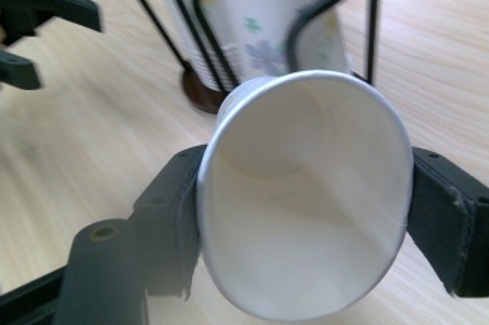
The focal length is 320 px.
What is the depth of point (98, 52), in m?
0.400
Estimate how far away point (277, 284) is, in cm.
9.2
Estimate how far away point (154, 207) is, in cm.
6.7
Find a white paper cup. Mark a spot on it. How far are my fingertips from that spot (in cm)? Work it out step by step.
Where the fingertips would meet: pixel (301, 166), depth ≈ 11.2 cm
White paper cup: pixel (305, 173), depth ≈ 15.0 cm
Ahead = object depth - fingertip depth = 15.0 - 11.2 = 3.8 cm
Right of the fingertips ≈ 0.5 cm
Down from the fingertips ≈ 0.6 cm
Straight-line distance = √(ahead² + right² + down²) = √(3.8² + 0.5² + 0.6²) = 3.9 cm
